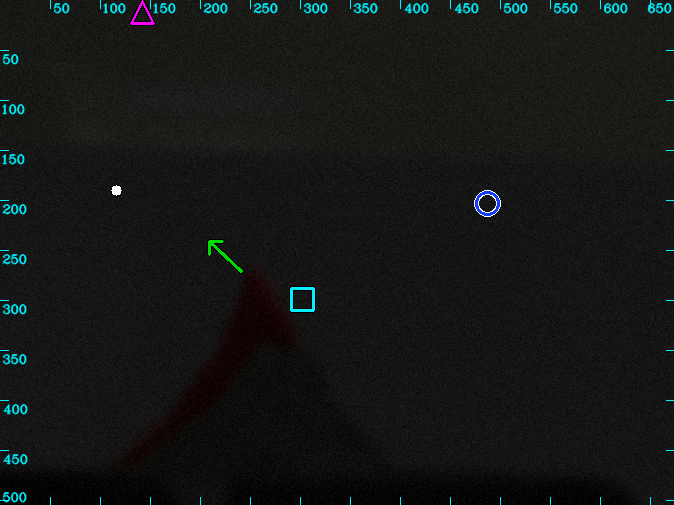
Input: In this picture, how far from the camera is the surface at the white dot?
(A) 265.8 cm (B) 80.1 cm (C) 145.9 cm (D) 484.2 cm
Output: (B) 80.1 cm
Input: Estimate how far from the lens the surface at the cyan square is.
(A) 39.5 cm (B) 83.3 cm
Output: (B) 83.3 cm
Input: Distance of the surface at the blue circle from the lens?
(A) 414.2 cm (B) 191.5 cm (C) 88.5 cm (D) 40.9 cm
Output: (C) 88.5 cm
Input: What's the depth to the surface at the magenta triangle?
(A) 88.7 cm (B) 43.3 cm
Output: (A) 88.7 cm
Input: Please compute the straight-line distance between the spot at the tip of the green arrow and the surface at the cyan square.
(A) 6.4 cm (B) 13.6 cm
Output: (B) 13.6 cm
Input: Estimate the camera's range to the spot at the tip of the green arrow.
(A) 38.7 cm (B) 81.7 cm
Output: (B) 81.7 cm
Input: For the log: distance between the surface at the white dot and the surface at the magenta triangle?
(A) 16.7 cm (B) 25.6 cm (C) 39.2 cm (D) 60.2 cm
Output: (B) 25.6 cm
